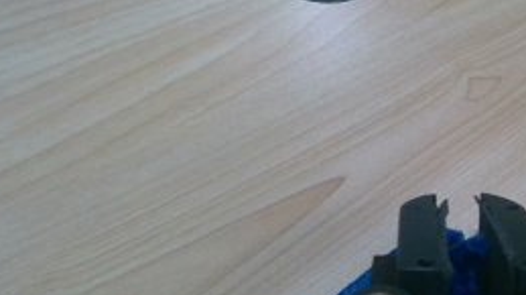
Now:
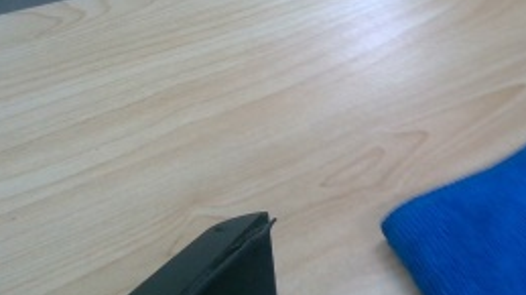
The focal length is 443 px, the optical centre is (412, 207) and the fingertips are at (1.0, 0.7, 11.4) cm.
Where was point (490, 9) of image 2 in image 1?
[313, 38]
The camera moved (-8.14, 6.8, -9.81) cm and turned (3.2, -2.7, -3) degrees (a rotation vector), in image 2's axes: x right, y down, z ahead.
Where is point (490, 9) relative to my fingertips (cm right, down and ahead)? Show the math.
Match in image 1: (313, 38)
Lens distortion: small
Corrected for the turn = (313, 38) rotated by (-3.2, 2.7, 3) degrees = (344, 63)
Parallax in x = 344 - 490 = -146 px
Pixels from centre = 344 - 412 = -68 px
Depth = (focal length × move right - pixels from centre × move ahead) / parallax = (443 × (-8.14) - (-68) × (-9.81)) / (-146) = (-3606.02 - 667.08) / (-146) = -4273.1 / (-146) = 29.3 cm
Right of the camera = (x - centre x) × depth / focal length = (490 - 412) × 29.3 / 443 = 5.2 cm
Down from the camera = (y - centre y) × depth / focal length = (9 - 207) × 29.3 / 443 = -13.1 cm
Offset = (right, down, depth) - fingertips = (5.2, -13.1, 29.3) - (1.0, 0.7, 11.4) = (4.2, -13.8, 17.9) cm
Between the fingers? no
